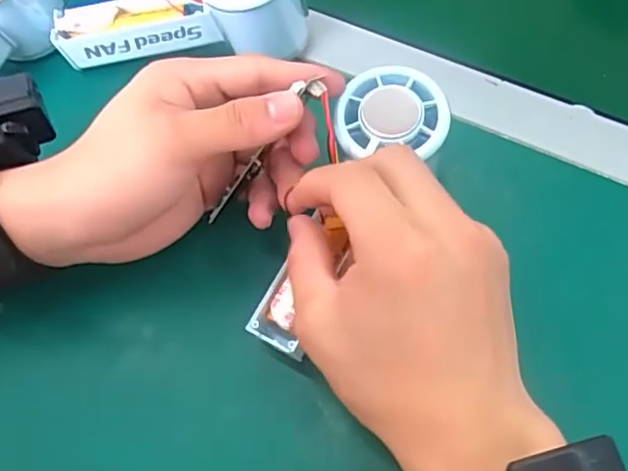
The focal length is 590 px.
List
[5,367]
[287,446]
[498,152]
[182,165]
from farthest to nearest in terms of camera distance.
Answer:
[498,152] > [5,367] > [287,446] > [182,165]

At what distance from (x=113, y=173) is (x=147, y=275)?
0.073 metres

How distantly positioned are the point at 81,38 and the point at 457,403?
0.303 m

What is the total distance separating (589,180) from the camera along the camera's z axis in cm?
32.9

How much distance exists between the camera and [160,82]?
0.270 m

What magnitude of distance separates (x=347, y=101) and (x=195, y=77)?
7.4 cm

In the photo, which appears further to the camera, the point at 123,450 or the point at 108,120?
the point at 123,450

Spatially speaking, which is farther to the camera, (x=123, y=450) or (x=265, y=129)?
(x=123, y=450)

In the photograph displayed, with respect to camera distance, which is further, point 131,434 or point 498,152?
point 498,152

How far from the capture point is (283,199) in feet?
0.950

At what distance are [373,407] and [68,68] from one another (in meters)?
0.302

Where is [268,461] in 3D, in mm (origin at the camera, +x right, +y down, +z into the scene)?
(-21, 105, 286)

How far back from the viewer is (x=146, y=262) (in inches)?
12.36

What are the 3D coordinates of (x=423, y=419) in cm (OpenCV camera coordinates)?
(4.0, 6.7, 21.6)

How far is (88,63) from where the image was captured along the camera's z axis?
1.268 feet

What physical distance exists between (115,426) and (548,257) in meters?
0.250

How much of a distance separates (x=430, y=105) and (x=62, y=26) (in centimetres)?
23.3

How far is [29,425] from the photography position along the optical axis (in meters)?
0.305

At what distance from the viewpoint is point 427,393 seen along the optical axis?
21.5 centimetres

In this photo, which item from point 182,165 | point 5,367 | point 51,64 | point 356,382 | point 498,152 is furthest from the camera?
point 51,64

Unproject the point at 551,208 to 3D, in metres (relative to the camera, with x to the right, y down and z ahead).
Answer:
(0.141, -0.016, 0.340)

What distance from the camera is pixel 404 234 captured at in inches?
8.25

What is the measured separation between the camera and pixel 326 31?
0.398 m
